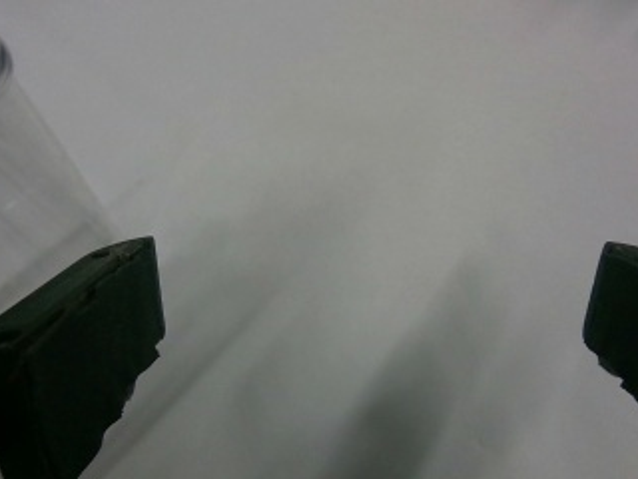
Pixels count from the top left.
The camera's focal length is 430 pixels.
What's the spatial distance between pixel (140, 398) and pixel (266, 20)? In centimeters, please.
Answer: 16.6 cm
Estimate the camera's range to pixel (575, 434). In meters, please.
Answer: 0.129 m
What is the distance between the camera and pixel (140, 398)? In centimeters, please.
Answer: 12.4 cm
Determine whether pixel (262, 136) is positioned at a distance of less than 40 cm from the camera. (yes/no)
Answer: yes
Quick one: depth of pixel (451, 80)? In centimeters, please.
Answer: 19.3 cm
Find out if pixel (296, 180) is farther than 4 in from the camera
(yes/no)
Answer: yes
